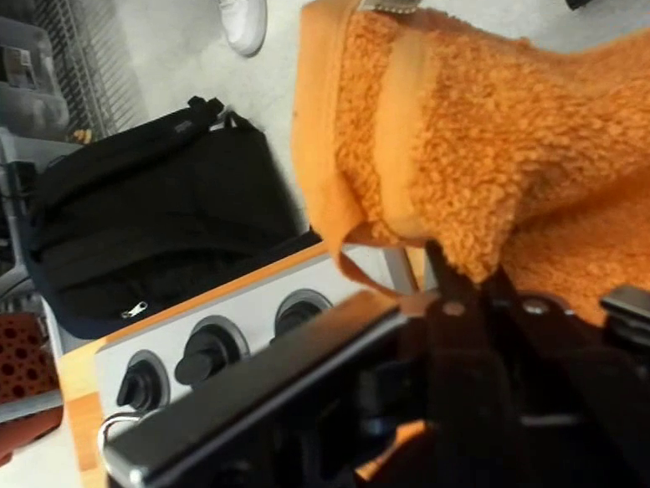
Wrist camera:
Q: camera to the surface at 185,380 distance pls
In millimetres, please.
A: about 400 millimetres
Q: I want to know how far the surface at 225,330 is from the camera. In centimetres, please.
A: about 39.8 centimetres
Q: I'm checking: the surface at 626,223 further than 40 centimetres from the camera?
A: no
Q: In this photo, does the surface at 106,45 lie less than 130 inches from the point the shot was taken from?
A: yes
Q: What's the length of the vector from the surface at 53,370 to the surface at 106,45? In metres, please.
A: about 0.770 metres
